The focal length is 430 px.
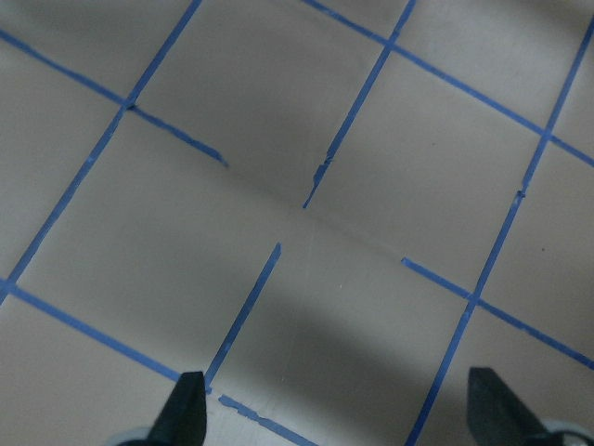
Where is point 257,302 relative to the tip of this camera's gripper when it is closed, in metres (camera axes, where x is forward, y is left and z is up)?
(0.328, 0.061, -0.033)

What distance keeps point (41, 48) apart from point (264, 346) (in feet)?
1.396

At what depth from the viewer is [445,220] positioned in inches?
20.74

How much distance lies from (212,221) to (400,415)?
1.021 ft

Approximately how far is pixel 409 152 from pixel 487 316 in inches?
8.67

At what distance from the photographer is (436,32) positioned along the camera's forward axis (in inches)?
21.81

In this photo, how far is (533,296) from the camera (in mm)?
530

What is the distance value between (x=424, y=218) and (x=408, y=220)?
2.0 cm

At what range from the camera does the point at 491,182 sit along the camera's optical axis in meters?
0.540

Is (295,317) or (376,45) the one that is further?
(376,45)

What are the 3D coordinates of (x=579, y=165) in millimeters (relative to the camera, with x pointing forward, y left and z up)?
(558, -363, 73)

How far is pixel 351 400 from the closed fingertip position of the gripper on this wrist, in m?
0.362

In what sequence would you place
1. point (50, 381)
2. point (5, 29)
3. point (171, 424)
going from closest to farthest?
point (171, 424) < point (50, 381) < point (5, 29)

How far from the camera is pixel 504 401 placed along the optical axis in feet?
0.397

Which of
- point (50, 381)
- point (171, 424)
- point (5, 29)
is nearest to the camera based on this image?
point (171, 424)

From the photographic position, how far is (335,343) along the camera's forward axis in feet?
1.620

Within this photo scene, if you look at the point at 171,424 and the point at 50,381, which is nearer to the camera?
the point at 171,424

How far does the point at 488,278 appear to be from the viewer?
1.722 feet

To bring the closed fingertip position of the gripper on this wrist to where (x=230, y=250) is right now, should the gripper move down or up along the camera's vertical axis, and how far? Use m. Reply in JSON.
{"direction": "up", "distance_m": 0.026}

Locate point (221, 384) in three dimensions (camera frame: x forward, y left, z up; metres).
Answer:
(0.474, 0.088, -0.179)

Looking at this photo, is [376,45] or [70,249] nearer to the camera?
[70,249]

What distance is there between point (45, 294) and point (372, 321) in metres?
0.364

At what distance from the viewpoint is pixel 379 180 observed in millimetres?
522

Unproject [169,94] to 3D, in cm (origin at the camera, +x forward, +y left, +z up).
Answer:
(50.3, 15.4, 15.0)

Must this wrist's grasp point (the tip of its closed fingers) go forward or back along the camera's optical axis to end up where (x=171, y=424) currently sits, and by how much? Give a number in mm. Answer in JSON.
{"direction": "back", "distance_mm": 48}

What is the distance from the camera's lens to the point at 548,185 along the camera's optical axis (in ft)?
1.801

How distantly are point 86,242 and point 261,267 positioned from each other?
0.636 feet
